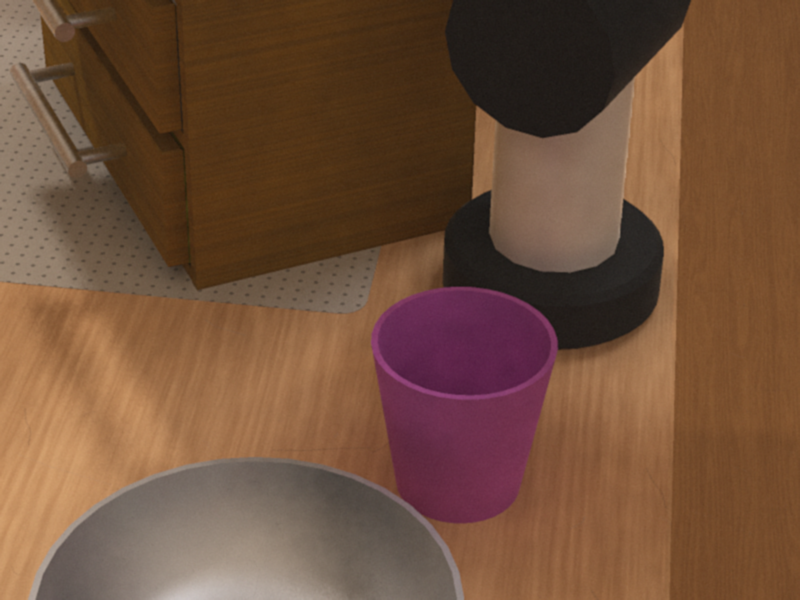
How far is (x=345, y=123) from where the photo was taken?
1042mm

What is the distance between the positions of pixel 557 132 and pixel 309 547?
237 millimetres

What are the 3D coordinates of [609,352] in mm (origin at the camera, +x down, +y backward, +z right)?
(27, -1024, 109)

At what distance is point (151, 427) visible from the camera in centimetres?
96.8

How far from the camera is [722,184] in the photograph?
7.689 ft

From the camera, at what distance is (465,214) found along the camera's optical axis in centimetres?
106.4

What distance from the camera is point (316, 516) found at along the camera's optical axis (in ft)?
2.883

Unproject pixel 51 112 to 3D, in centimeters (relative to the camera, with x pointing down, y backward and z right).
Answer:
(-10.6, -111.2, -19.8)

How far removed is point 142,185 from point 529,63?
9.75 inches

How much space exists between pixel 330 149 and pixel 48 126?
17.0 centimetres

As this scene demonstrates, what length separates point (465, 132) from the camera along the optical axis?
108.0 cm

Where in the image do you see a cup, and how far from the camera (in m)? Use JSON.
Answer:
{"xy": [461, 434], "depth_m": 0.872}

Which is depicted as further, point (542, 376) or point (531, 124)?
point (531, 124)

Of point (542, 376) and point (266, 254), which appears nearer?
point (542, 376)

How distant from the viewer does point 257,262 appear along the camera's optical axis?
3.506 feet

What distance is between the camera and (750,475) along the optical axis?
6.283 feet

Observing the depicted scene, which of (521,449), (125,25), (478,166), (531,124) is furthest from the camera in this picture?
(478,166)

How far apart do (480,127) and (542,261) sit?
20.9 cm
